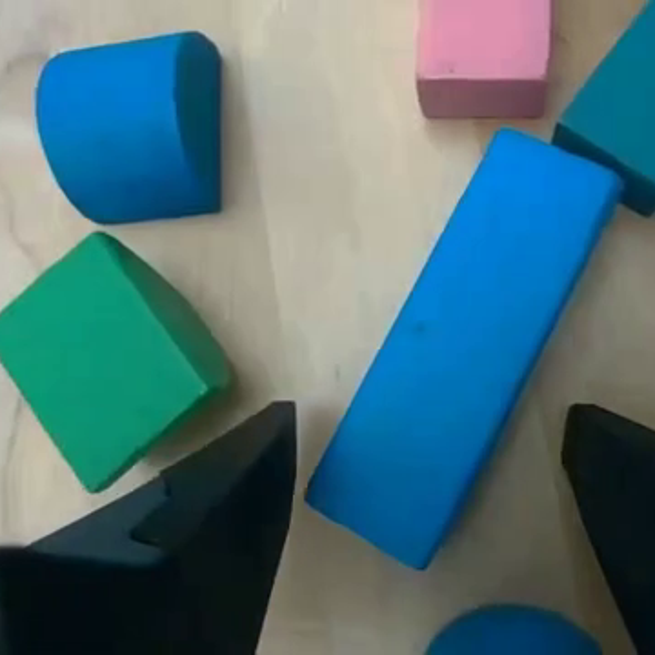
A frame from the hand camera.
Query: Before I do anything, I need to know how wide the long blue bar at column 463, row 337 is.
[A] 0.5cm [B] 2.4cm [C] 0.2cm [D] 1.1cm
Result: B
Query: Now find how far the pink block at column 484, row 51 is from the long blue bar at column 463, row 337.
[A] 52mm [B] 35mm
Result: A
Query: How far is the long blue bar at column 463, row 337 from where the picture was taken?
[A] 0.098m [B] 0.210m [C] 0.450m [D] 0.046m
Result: A
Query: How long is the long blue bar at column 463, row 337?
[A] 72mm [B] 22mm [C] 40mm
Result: A
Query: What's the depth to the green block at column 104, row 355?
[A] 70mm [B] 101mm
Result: B
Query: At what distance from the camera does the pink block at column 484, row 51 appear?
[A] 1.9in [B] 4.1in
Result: B
